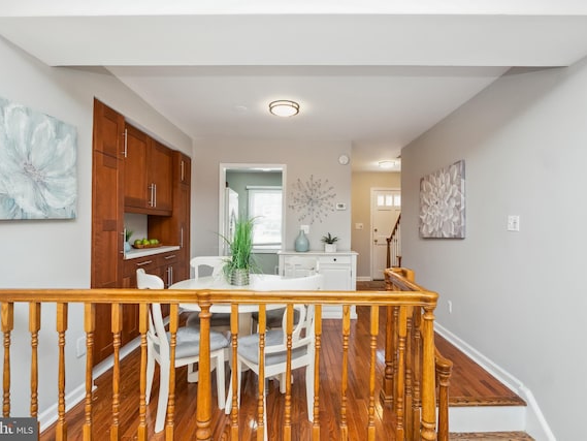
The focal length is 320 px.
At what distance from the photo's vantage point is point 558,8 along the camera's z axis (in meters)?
1.40

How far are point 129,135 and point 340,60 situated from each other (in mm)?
2152

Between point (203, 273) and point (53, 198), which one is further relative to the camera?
point (203, 273)

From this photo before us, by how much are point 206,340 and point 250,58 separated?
1.51 metres

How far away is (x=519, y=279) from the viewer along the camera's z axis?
2276mm

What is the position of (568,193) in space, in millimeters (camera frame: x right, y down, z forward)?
(1627, -158, 1870)

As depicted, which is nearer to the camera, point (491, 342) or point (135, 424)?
point (135, 424)

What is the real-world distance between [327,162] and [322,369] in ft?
9.00

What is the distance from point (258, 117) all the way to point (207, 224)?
1758 millimetres

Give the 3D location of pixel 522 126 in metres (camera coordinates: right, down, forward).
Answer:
(1.65, -0.67, 2.28)

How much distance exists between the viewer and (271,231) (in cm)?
663

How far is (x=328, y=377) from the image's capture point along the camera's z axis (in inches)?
99.6

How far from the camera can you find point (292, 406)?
2147 millimetres

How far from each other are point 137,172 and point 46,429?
6.91 ft

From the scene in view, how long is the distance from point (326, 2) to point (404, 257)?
3.85m

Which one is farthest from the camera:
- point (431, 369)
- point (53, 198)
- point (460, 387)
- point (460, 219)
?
point (460, 219)

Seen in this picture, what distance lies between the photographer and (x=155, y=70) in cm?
246

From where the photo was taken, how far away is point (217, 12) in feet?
4.75

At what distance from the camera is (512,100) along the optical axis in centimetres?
239

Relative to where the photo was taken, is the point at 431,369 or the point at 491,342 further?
the point at 491,342

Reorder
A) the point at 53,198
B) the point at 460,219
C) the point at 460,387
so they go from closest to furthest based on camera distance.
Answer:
1. the point at 53,198
2. the point at 460,387
3. the point at 460,219

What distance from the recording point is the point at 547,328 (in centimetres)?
201

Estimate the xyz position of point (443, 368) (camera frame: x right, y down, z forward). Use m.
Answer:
(0.73, 0.72, 1.55)
